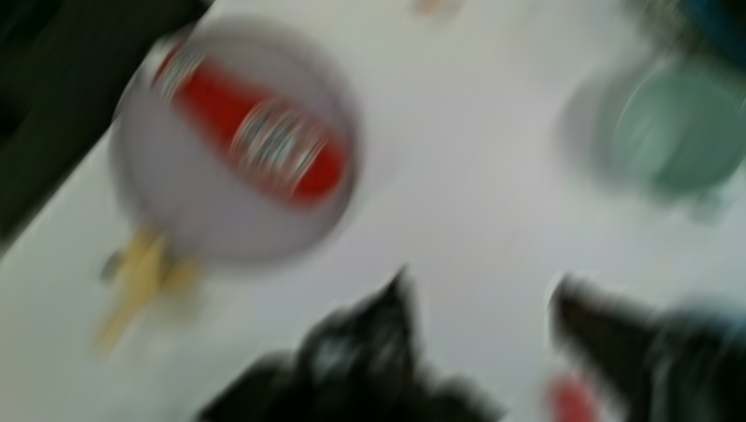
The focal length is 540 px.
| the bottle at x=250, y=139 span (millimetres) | 220 |
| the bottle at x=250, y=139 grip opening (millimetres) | 57 |
